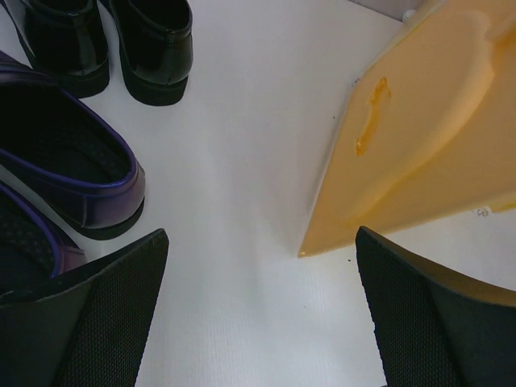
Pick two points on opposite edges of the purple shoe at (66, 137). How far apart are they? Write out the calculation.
Real size ≈ 7.7 cm
Endpoints: (26, 184), (91, 110)
Apparent size = √((91 - 26)² + (184 - 110)²) = 98 px
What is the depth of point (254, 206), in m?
0.400
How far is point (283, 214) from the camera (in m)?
0.415
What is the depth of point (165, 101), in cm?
38.6
